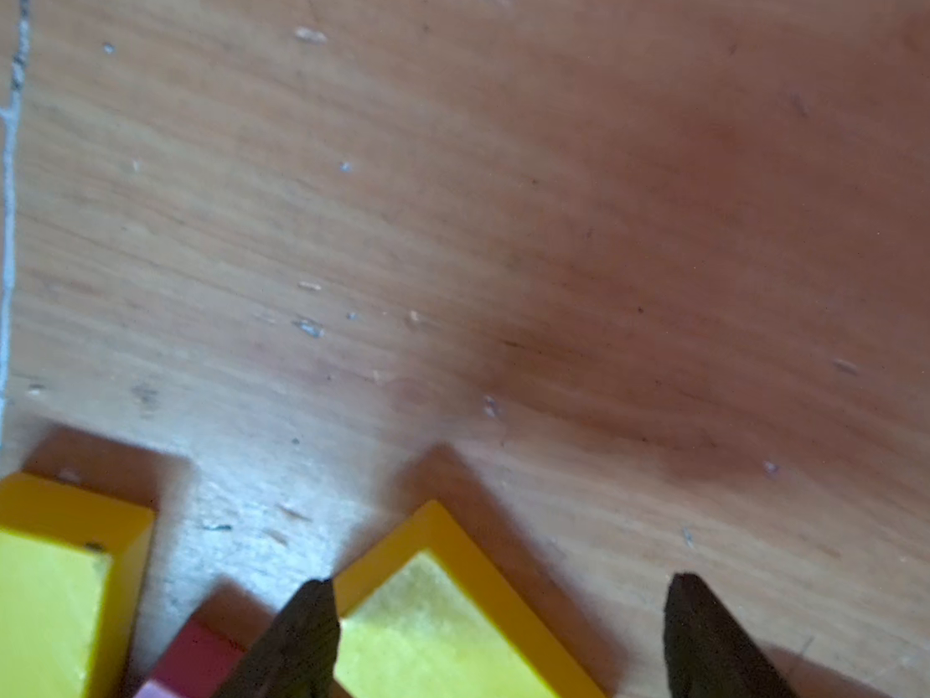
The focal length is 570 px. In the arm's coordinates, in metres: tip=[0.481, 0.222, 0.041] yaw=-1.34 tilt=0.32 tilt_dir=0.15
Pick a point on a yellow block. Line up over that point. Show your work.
Yellow block: at (457, 668)
Going straight down, the gripper lands at: (506, 535)
Error right in the image ≈ -0.010 m
Error up in the image ≈ -0.017 m
Image right, in the arm's axes = (cos(yaw), sin(yaw)) = (cos(-1.34), sin(-1.34)) = (0.229, -0.973)
Image up, in the arm's axes = (-sin(yaw), cos(yaw)) = (0.973, 0.229)
Move = error right · image right + error up · image up = -0.010 · (0.229, -0.973) + (-0.017) · (0.973, 0.229) = (-0.019, 0.006) m
Target = tip + move = (0.481, 0.222) + (-0.019, 0.006) = (0.462, 0.228) m
Length of the move = √((-0.019)² + 0.006²) = 0.01992 m
Lined up to begin with (within 0.02 m)? 0.01992 < 0.02, so yes
